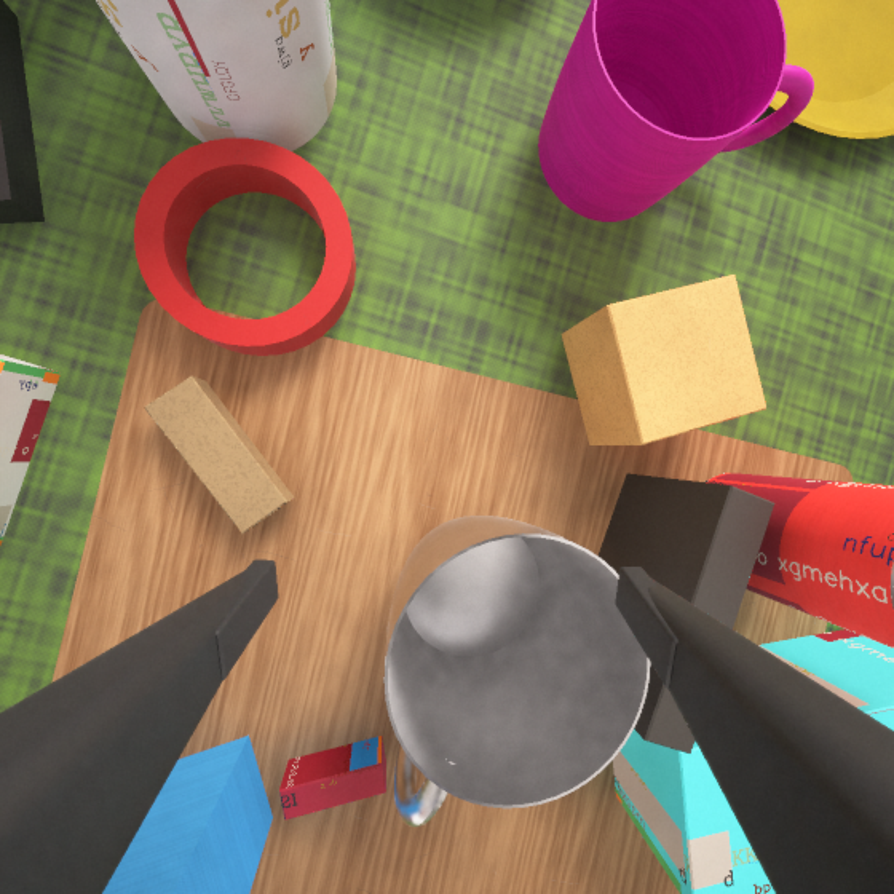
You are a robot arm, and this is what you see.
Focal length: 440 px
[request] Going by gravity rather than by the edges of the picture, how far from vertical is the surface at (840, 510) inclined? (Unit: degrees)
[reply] 0 deg
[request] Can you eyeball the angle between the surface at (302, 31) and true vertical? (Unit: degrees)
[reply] 1 deg
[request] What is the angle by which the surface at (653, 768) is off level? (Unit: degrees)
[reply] 90 deg
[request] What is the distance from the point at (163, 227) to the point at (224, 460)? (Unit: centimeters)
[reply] 11.5 cm
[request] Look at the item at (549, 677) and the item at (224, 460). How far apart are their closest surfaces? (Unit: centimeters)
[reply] 6.8 cm
